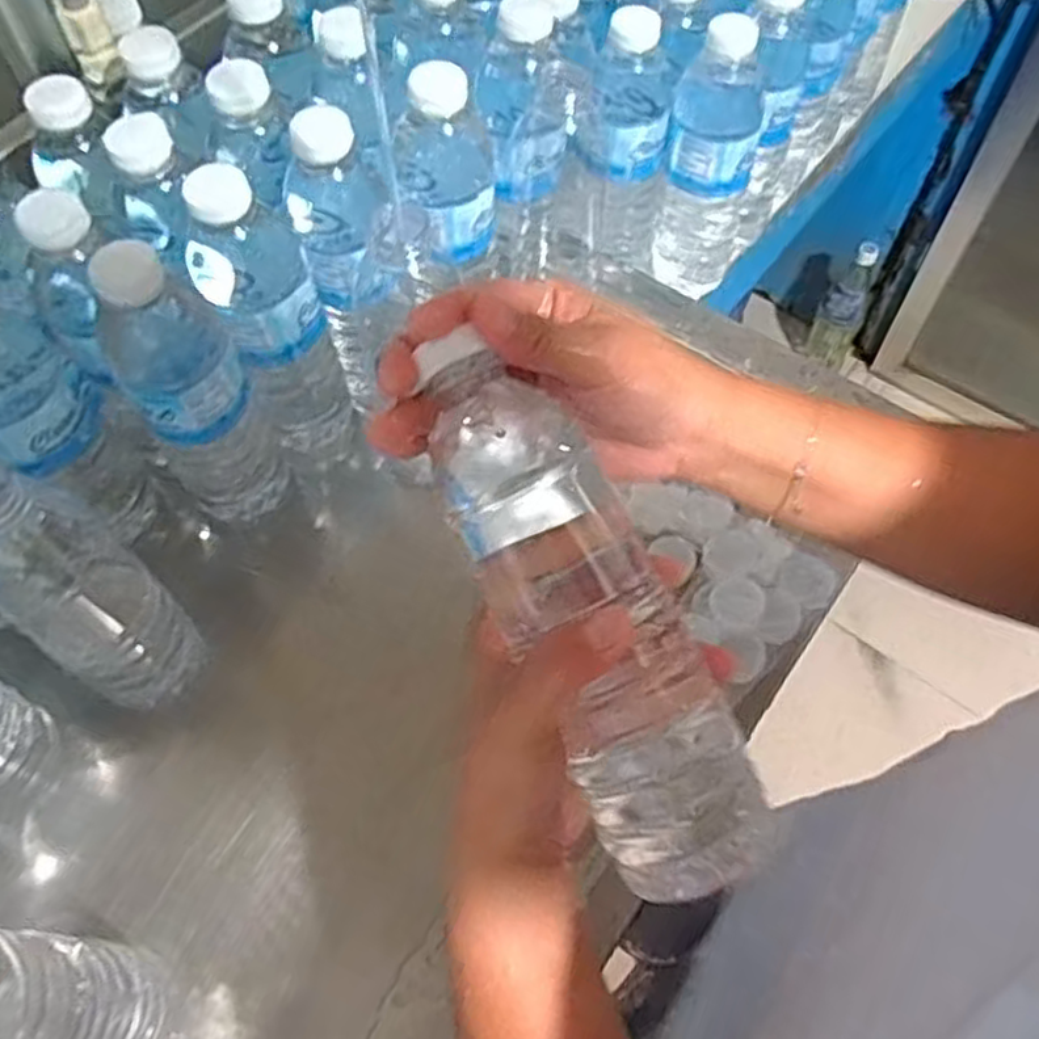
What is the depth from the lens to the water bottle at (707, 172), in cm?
63.4
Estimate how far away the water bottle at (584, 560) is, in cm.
32.3
